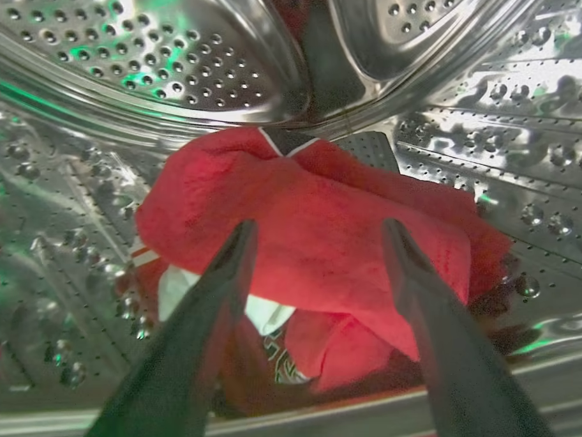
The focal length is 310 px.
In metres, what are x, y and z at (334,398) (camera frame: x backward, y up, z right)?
(-0.135, -0.078, 0.019)

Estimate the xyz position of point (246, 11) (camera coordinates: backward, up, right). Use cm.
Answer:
(-27.8, 18.6, -4.1)

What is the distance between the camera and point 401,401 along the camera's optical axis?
0.409 feet

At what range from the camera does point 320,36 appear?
29.5 cm

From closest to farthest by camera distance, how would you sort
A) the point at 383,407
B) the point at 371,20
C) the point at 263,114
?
1. the point at 383,407
2. the point at 371,20
3. the point at 263,114

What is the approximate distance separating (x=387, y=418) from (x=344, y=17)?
1.019 feet

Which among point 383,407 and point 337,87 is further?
point 337,87

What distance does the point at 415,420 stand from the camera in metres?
0.12

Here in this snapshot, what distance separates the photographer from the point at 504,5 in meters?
0.26

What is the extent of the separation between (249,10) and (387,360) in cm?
29.7

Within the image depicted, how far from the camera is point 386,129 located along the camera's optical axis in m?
0.34

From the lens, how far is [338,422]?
4.94 inches

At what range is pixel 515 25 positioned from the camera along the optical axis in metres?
0.25

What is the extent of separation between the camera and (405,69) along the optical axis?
324mm

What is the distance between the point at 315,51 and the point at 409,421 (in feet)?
1.03

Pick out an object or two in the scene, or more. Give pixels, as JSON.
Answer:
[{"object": "drum", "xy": [207, 59]}, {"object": "clothes", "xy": [334, 256]}]

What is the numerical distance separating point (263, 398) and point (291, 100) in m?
0.30
